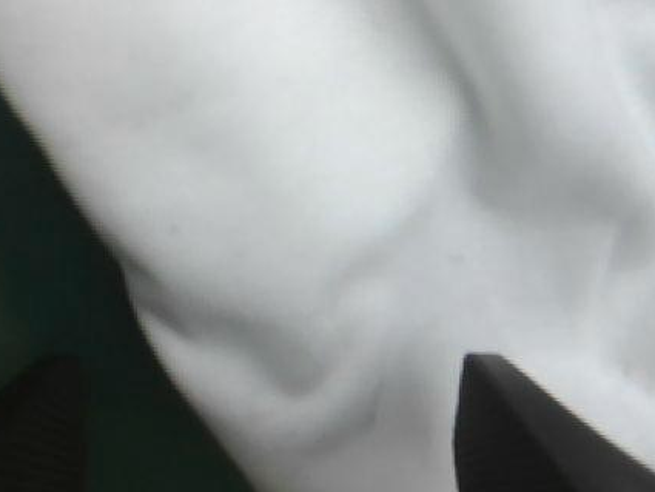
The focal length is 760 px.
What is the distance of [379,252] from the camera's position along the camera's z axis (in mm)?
127

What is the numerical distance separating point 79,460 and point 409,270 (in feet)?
0.202

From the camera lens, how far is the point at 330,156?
0.383 ft

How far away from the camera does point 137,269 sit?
4.40 inches

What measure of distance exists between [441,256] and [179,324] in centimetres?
4.7

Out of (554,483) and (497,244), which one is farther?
(497,244)

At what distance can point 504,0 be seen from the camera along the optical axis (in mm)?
117

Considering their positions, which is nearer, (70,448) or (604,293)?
(70,448)

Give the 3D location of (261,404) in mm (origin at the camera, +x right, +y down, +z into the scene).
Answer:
(-11, 26, 128)

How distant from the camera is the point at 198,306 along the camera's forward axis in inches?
4.56

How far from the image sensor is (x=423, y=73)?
4.75 inches

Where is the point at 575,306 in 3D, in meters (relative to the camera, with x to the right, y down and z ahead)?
(0.045, 0.011, 0.146)

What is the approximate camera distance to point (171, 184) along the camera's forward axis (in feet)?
0.352

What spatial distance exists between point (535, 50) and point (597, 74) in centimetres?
1.3

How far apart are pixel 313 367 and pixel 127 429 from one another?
3.7 centimetres

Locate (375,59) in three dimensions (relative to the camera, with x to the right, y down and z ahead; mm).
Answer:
(7, -29, 117)

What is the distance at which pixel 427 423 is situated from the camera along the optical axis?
0.469 feet

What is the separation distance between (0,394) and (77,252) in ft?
0.097

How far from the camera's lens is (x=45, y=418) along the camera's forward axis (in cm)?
9.9

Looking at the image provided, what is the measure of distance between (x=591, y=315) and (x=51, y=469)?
0.099m
